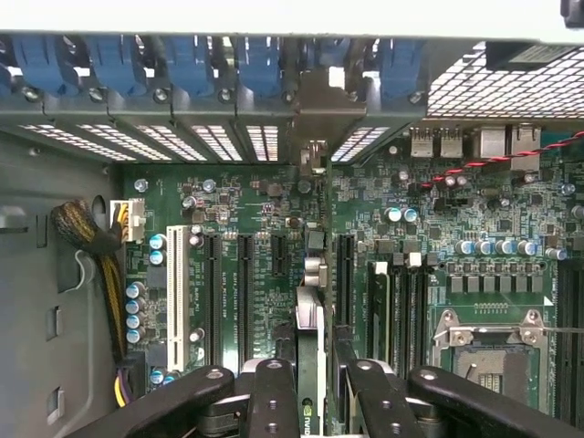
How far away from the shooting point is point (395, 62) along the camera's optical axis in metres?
0.101

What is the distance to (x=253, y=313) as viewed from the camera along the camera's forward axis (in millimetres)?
223

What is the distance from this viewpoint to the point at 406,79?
4.14 inches

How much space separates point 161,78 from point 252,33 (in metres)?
0.049

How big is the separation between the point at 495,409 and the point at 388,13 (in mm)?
91

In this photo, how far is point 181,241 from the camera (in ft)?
0.687

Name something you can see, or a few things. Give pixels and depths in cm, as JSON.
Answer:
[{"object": "gpu", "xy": [310, 329], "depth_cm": 13.4}, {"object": "blue clips", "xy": [188, 59], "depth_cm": 9.8}, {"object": "motherboard", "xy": [438, 229], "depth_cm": 22.6}]

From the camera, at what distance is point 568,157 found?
0.229 m

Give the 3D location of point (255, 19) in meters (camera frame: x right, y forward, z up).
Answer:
(-0.007, 0.073, 0.042)

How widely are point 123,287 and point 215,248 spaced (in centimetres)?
6.1

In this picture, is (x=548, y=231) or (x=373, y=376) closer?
(x=373, y=376)

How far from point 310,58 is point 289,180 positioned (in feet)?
0.386

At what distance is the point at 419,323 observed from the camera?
22.4cm

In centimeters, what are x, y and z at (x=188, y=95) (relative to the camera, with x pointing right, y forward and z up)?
(-3.2, 11.2, 4.0)

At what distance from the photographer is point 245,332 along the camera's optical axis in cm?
22.2

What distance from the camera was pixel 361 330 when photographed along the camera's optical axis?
225mm

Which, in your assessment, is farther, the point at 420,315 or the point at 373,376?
the point at 420,315

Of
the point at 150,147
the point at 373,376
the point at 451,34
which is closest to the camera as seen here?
the point at 451,34
